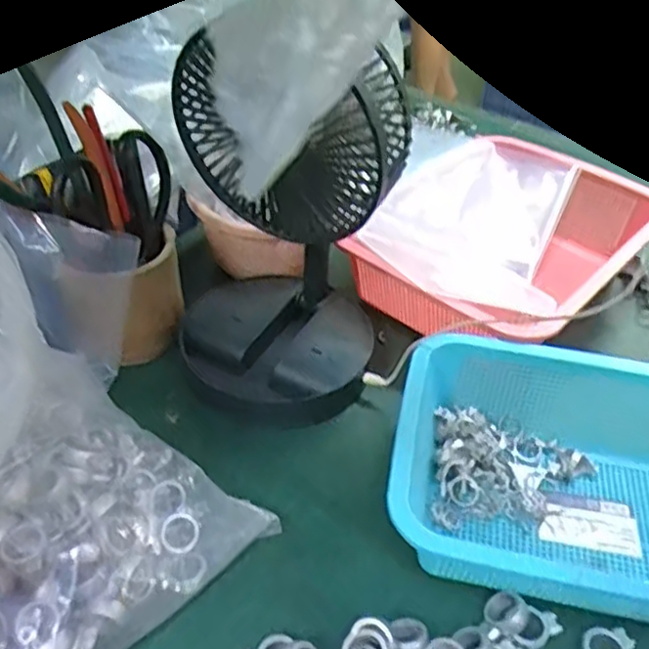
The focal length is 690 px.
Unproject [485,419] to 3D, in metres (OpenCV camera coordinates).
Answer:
(0.121, 0.071, 0.521)

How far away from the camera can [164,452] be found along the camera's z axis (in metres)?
0.480

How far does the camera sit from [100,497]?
0.431 meters

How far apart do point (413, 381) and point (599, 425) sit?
0.167m

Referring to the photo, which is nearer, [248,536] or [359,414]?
[248,536]

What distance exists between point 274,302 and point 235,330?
0.049 meters

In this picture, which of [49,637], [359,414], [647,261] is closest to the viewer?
[49,637]

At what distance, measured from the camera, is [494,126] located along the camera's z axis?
94.4cm

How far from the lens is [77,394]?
47.3 centimetres

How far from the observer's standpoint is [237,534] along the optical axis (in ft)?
1.489

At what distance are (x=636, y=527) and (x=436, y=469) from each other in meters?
0.142

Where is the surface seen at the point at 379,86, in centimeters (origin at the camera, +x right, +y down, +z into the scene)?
(3.2, -14.0, 40.8)

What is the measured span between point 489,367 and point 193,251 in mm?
347

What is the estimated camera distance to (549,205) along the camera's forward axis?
703 millimetres

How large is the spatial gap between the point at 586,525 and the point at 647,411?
11.1cm

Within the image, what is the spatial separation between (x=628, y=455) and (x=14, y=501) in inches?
17.18

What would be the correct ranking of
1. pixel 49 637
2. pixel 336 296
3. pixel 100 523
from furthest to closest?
pixel 336 296, pixel 100 523, pixel 49 637

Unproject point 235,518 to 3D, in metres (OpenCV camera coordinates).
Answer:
(-0.059, 0.127, 0.455)

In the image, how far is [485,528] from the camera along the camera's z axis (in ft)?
1.570

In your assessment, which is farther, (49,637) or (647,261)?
(647,261)

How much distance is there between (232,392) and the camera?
0.560 meters

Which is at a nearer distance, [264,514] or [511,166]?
[264,514]

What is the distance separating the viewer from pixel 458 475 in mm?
494
